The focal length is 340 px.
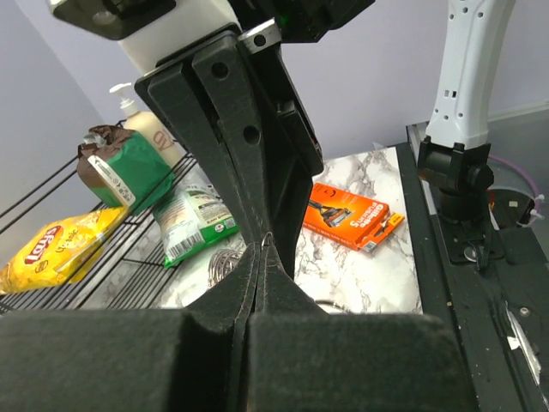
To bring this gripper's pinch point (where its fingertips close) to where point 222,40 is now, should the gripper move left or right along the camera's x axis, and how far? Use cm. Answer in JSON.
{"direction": "left", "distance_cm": 1.8}

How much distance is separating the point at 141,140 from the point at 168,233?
0.606 ft

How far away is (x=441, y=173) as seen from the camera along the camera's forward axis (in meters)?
0.46

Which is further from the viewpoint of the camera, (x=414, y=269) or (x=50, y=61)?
(x=50, y=61)

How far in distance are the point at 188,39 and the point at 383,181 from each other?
1.881 feet

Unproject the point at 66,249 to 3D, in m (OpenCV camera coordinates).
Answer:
(-0.343, 0.064, 0.543)

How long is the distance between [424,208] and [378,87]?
297mm

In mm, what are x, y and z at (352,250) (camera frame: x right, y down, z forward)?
(128, 68, 567)

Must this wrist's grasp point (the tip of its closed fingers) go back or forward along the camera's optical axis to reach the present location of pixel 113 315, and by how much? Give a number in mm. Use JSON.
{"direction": "back", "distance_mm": 115}

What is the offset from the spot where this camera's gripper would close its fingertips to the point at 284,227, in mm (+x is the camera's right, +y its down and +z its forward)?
(10, -9, 36)

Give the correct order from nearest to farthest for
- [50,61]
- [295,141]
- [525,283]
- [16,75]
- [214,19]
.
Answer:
[214,19] → [295,141] → [525,283] → [16,75] → [50,61]

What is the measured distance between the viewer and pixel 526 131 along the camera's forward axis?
63.3cm

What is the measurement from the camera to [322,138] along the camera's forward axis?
2.696 feet

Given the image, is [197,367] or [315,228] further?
[315,228]

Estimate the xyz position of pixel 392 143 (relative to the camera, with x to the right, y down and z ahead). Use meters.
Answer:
(0.278, -0.159, 0.804)

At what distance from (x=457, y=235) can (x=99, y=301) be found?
0.69m

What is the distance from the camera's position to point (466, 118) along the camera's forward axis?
412mm

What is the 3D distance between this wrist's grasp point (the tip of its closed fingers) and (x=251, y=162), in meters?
0.05

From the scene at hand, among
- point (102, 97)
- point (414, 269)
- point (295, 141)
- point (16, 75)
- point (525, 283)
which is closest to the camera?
point (295, 141)

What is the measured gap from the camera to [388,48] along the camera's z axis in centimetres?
67.0

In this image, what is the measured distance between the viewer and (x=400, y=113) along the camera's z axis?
29.59 inches

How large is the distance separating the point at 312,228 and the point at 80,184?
55.4 cm

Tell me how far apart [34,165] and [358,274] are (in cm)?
68.3

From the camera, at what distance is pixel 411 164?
685 mm

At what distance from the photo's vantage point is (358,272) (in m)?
0.53

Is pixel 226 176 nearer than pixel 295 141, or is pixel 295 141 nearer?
pixel 226 176

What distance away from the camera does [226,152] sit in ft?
0.56
